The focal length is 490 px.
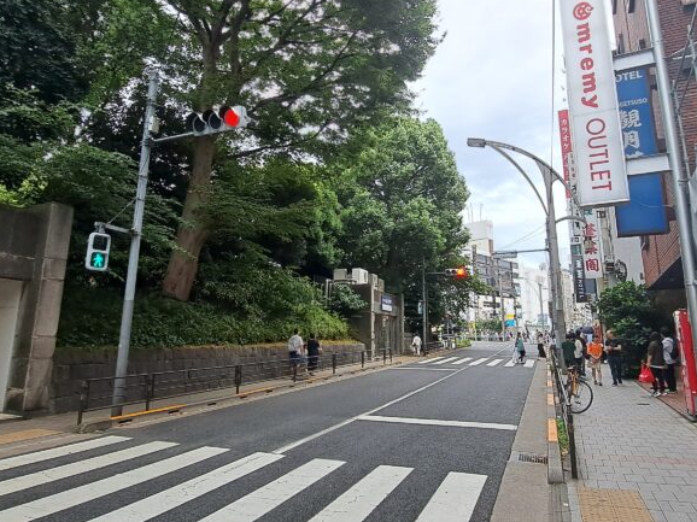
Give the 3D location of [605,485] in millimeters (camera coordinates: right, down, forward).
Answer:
(3361, 2891, 6434)

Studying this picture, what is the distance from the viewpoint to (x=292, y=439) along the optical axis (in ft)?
29.8

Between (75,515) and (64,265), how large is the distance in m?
7.61

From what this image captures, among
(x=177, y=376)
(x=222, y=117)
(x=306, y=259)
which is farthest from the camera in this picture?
(x=306, y=259)

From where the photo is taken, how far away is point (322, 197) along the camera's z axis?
19.6 m

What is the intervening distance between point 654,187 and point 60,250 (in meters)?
15.1

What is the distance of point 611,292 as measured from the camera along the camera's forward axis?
19.3m

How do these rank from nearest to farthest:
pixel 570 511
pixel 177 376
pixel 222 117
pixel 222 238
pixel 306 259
pixel 570 511, pixel 222 117, pixel 177 376, pixel 222 238, pixel 306 259

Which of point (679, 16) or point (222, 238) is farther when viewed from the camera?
point (222, 238)

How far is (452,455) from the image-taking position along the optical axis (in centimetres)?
802

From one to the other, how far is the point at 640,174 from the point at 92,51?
50.4 feet

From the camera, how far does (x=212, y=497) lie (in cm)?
599

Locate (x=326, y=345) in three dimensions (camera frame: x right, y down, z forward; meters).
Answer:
(-1.05, 4.02, 24.21)

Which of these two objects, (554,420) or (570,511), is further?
(554,420)

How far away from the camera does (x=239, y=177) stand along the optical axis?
52.3ft

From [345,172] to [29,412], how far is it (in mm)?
12476

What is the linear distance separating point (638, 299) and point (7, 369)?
20272 mm

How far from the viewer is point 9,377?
11.0 m

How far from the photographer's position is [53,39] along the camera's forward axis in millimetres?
14288

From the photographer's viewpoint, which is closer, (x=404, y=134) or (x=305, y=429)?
(x=305, y=429)

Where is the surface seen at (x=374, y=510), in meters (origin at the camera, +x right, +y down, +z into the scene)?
(0.30, 2.73, 5.57)

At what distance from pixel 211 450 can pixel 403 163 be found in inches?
1140

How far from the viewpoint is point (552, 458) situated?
289 inches
